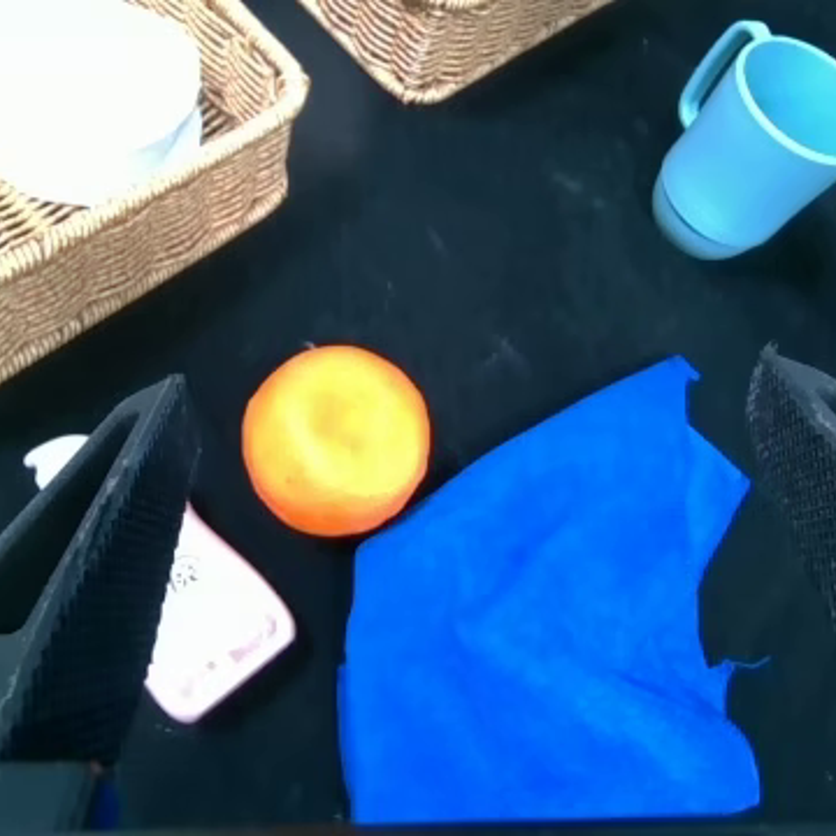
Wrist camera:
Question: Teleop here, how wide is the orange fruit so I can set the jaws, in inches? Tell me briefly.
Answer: 2.8 inches wide.

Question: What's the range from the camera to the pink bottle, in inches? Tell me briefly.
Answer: Roughly 10.2 inches.

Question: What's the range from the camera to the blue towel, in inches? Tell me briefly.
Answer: About 11.3 inches from the camera.

